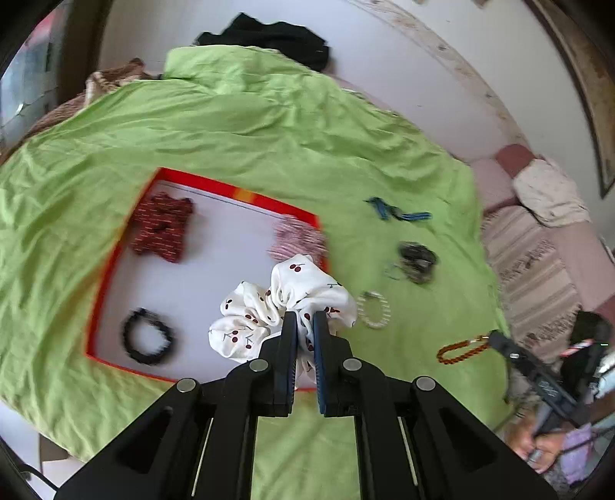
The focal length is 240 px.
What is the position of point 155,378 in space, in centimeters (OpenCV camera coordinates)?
(-14.1, 11.3, 16.7)

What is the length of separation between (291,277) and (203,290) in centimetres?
15.2

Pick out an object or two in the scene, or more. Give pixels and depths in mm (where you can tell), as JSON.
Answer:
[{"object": "black bracelet", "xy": [148, 342]}, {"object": "red scrunchie", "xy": [161, 227], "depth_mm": 228}, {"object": "pink striped scrunchie", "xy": [298, 239], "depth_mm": 325}, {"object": "black garment", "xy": [268, 37]}, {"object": "red-rimmed white tray", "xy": [230, 190], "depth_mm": 327}]

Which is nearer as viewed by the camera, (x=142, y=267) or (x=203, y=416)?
(x=203, y=416)

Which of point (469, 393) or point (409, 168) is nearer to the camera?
point (469, 393)

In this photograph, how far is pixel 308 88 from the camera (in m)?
0.493

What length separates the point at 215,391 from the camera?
6.7cm

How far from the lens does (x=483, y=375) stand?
0.377 m

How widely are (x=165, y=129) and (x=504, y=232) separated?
3.500 ft

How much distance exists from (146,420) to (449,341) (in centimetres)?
51.9

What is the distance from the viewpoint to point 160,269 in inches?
9.09

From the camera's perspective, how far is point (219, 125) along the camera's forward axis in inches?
16.70

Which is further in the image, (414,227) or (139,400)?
(414,227)

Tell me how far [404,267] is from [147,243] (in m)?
0.456

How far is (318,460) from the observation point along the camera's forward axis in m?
0.192

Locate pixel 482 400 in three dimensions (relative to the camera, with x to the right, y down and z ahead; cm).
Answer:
(39.5, 31.9, 34.1)

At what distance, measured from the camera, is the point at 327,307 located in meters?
0.132

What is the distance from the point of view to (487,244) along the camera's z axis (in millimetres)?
695
